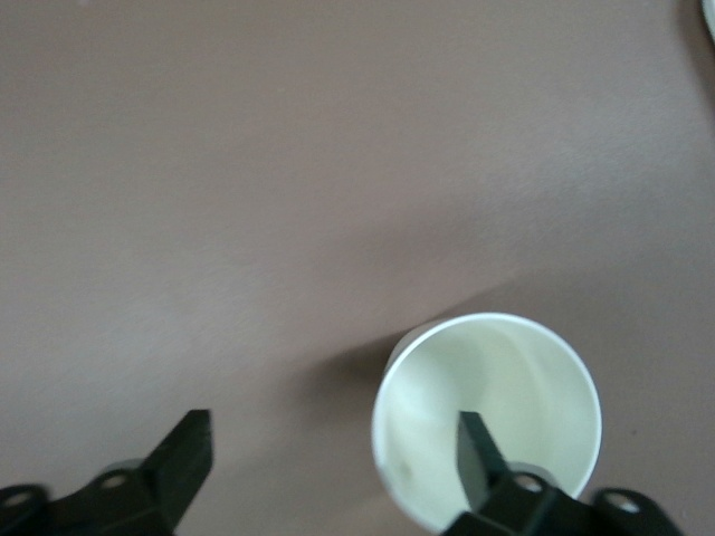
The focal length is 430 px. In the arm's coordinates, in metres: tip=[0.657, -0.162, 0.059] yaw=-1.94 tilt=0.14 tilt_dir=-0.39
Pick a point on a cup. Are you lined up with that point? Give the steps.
Cup: pixel (525, 380)
Going straight down, the gripper lands at: (341, 398)
Gap right in the picture ≈ 0.083 m
Gap up in the picture ≈ 0.015 m
Picture right, in the arm's axes = (cos(yaw), sin(yaw)) = (cos(-1.94), sin(-1.94)) = (-0.361, -0.933)
Picture up, in the arm's axes = (-sin(yaw), cos(yaw)) = (0.933, -0.361)
Move = gap right · picture right + gap up · picture up = 0.083 · (-0.361, -0.933) + 0.015 · (0.933, -0.361) = (-0.016, -0.083) m
Target = tip + move = (0.657, -0.162) + (-0.016, -0.083) = (0.641, -0.245) m
Distance to move = √((-0.016)² + (-0.083)²) = 0.085 m
Lined up (within 0.02 m)? 0.085 ≥ 0.02, so no
